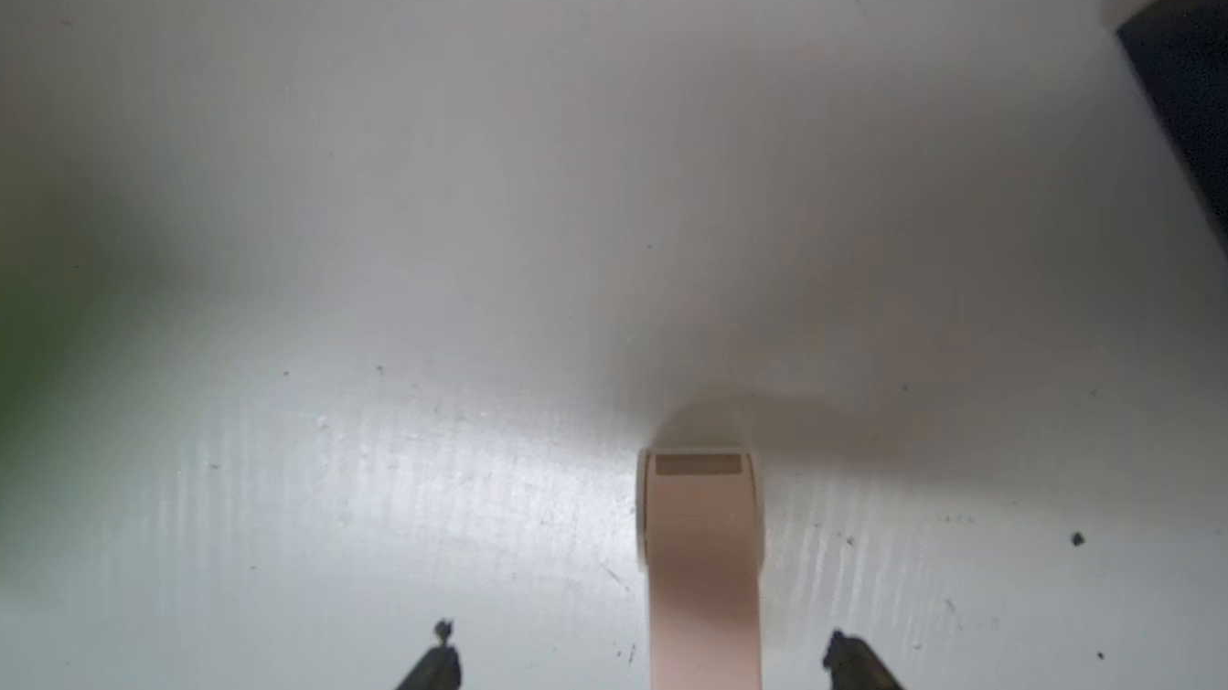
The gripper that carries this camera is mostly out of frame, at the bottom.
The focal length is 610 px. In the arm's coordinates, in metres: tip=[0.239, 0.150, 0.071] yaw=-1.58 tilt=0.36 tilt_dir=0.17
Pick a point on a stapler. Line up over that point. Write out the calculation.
Stapler: pixel (705, 652)
Going straight down, the gripper lands at: (646, 593)
Gap right in the picture ~ 0.011 m
Gap up in the picture ~ -0.010 m
Picture right, in the arm's axes = (cos(yaw), sin(yaw)) = (cos(-1.58), sin(-1.58)) = (-0.009, -1.000)
Picture up, in the arm's axes = (-sin(yaw), cos(yaw)) = (1.000, -0.009)
Move = gap right * picture right + gap up * picture up = 0.011 * (-0.009, -1.000) + (-0.010) * (1.000, -0.009) = (-0.010, -0.011) m
Goal = tip + move = (0.239, 0.150) + (-0.010, -0.011) = (0.229, 0.139) m
Distance to move = sqrt((-0.010)**2 + (-0.011)**2) = 0.015 m
Lined up already (within 0.02 m)? 0.015 < 0.02, so yes
